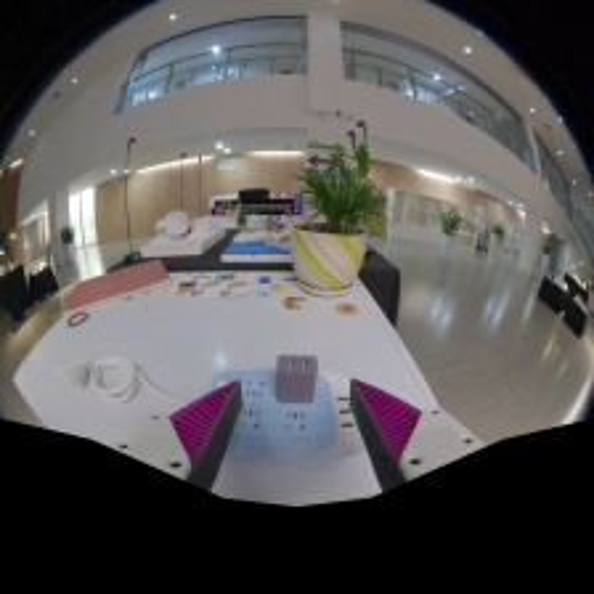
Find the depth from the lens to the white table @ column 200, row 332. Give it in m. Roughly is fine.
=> 0.39 m
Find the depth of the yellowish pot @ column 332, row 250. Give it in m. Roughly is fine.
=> 0.46 m
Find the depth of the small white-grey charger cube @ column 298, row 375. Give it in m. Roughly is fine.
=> 0.21 m
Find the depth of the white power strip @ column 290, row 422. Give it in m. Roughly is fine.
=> 0.20 m
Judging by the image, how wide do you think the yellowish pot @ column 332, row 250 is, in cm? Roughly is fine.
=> 15 cm
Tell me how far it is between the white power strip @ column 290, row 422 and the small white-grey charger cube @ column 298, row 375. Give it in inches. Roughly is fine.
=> 2 in
